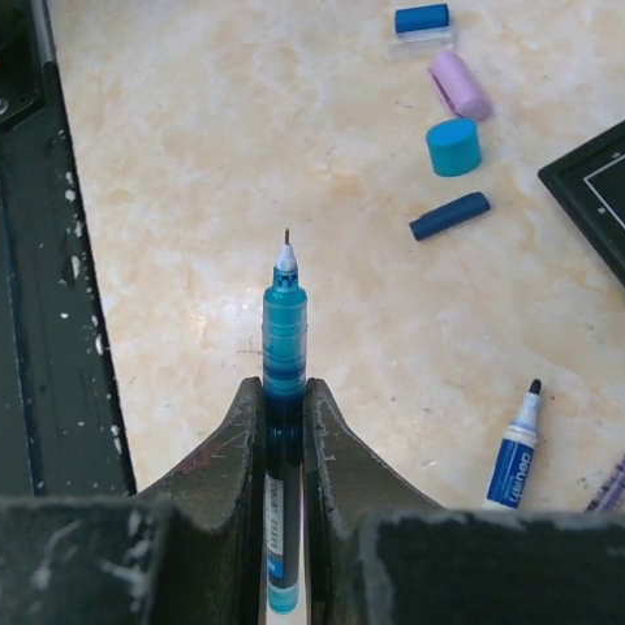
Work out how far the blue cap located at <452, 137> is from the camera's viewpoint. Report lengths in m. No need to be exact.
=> Around 0.29 m.
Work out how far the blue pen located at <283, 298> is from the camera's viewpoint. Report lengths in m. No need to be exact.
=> Around 0.11 m.
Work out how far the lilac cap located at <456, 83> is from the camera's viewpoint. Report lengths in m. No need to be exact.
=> Around 0.31 m.
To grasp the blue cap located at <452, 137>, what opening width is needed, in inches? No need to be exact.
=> 1 in
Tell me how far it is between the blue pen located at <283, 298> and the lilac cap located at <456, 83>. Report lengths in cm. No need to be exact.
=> I get 24 cm.
